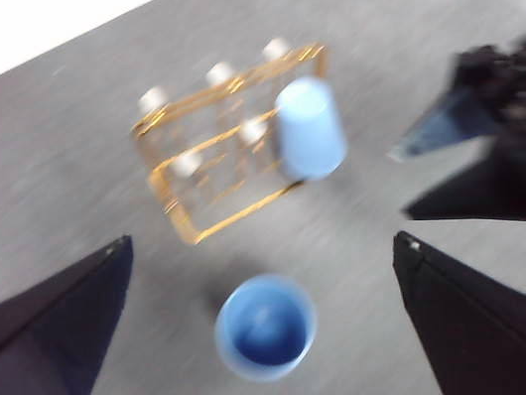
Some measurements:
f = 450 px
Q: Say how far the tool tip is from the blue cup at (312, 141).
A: Around 15.6 inches to the blue cup at (312, 141).
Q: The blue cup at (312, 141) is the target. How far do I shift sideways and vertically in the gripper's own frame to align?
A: Move the gripper 2.2 inches to the right and 3.7 inches down.
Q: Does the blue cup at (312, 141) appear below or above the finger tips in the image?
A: The blue cup at (312, 141) appears above the finger tips in the image.
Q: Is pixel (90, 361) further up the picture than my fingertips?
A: No.
